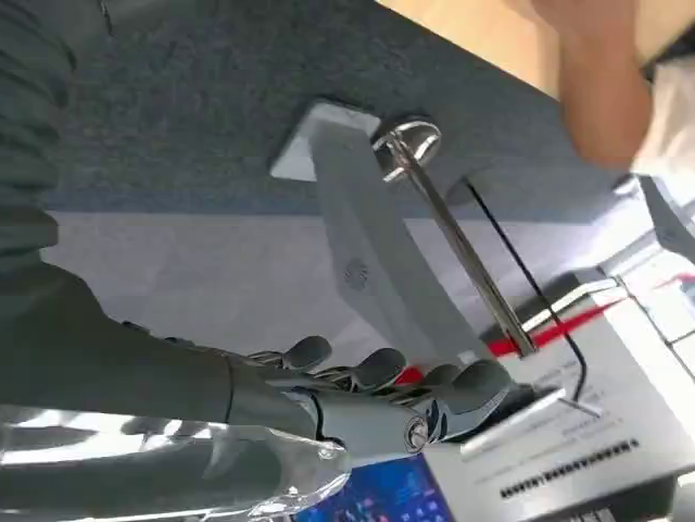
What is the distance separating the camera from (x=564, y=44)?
44.9 centimetres

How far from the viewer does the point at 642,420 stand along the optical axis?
473.9cm

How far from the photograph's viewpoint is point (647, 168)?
1.876 feet

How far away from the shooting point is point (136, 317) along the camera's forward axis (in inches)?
82.82

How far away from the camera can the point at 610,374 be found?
195.56 inches

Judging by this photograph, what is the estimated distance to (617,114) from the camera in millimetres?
503

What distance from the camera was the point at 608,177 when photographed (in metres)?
3.210

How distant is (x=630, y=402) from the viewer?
4827mm

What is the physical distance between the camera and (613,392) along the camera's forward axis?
4.941m
